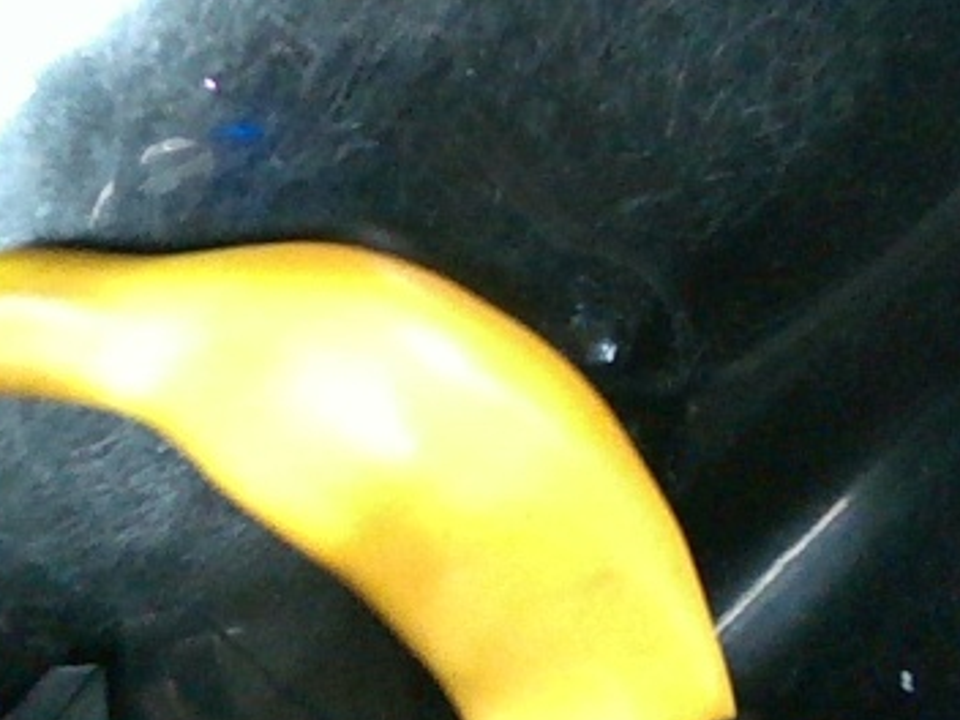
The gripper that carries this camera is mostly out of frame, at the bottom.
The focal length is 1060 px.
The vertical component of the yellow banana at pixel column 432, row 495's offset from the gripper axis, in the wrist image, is 41 mm up.
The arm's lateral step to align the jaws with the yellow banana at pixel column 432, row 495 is 3 mm right.
